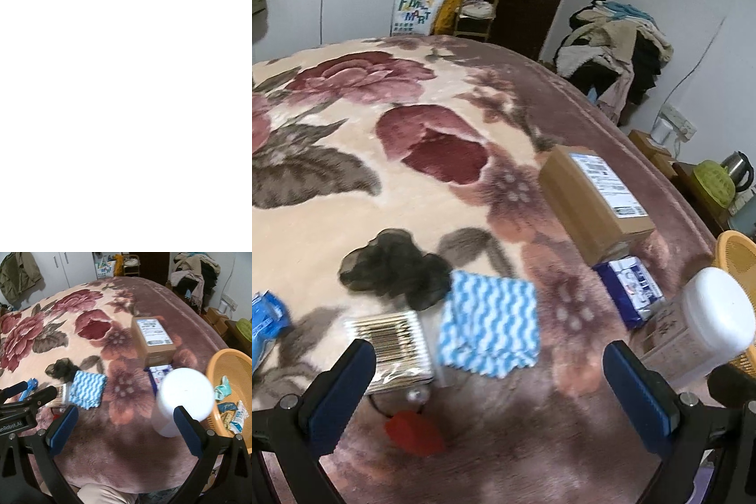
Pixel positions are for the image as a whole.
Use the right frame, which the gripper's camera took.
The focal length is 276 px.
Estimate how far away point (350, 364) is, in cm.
8.7
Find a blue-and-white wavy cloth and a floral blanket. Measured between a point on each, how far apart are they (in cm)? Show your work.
Blue-and-white wavy cloth: at (488, 324), depth: about 25.3 cm
Floral blanket: at (308, 154), depth: about 34.6 cm
Offset across the image: about 37.7 cm
Depth offset = 34.6 - 25.3 = 9.3 cm
Straight-line distance = sqrt(offset across the image^2 + depth offset^2) = sqrt(37.7^2 + 9.3^2) = 38.8 cm
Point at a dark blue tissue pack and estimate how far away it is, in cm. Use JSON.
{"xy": [632, 290], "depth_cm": 32.8}
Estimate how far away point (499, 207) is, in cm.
36.5
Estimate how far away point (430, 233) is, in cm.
31.7
